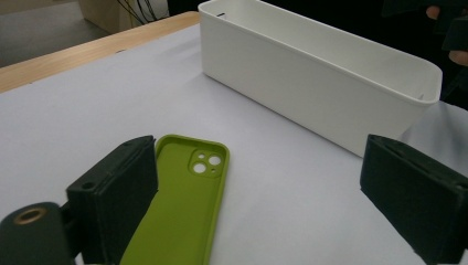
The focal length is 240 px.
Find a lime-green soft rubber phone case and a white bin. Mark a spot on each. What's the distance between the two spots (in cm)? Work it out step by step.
Lime-green soft rubber phone case: pixel (171, 241), depth ≈ 19.0 cm
White bin: pixel (344, 85), depth ≈ 23.3 cm
Gap across the image ≈ 20.6 cm
Depth gap = 23.3 - 19.0 = 4.3 cm
Distance = √(gap across the image² + depth gap²) = √(20.6² + 4.3²) = 21.0 cm
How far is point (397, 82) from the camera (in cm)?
28.1
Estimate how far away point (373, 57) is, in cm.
28.4
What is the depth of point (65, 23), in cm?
166.8
